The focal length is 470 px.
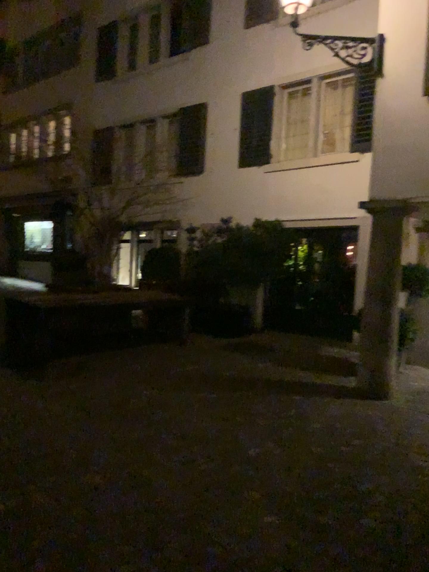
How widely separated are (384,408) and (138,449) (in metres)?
2.76

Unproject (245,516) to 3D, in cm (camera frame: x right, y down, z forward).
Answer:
(19, 139, 278)

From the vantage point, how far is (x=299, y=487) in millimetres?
3164

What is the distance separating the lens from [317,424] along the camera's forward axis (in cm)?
436

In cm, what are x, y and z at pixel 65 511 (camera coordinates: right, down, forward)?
(-83, 130, 263)

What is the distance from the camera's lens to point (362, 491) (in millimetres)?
3141

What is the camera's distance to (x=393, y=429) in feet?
14.3

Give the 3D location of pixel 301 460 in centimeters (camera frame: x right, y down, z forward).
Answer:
(67, 137, 358)

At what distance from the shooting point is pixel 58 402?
14.5 feet

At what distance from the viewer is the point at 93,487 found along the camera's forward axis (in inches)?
115

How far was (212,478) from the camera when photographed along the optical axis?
10.6 feet

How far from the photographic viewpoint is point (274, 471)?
338 cm

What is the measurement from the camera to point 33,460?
321 centimetres

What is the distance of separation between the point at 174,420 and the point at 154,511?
1.52 m
